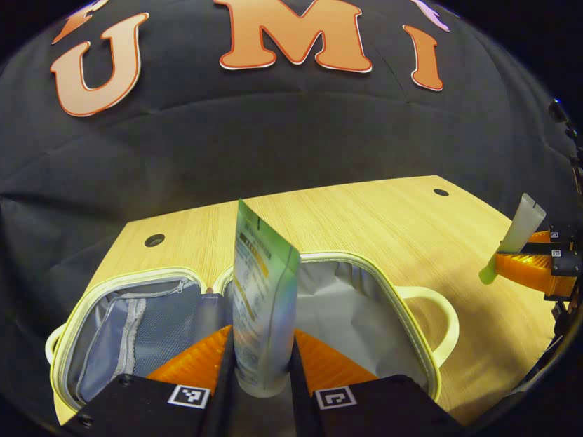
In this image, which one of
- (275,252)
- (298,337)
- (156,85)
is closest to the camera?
(275,252)

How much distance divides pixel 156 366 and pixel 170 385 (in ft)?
0.636

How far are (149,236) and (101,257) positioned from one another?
26.8 cm

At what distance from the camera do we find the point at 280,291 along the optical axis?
84 millimetres

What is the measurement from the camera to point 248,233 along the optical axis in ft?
0.308

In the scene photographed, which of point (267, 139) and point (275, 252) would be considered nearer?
point (275, 252)

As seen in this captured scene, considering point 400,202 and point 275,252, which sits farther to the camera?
point 400,202

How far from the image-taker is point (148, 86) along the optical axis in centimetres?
34.8

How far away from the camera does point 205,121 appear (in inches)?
17.95

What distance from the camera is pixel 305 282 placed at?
32.4cm

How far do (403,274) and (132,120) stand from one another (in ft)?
2.281

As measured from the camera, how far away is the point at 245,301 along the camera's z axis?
0.092 m

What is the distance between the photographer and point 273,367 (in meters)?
0.090

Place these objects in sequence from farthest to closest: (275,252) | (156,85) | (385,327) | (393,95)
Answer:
(393,95) > (156,85) > (385,327) > (275,252)

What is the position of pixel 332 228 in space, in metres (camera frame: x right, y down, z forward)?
(0.094, 0.025, 0.508)

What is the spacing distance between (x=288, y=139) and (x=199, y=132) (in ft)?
0.730

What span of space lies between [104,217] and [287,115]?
2.041ft

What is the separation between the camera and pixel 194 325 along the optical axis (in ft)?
0.702

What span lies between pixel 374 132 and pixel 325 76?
240 millimetres

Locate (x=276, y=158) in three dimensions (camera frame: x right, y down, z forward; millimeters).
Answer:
(-36, -182, 573)

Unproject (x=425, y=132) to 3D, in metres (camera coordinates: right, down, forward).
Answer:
(0.473, -0.343, 0.625)

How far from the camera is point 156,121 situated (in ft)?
1.363
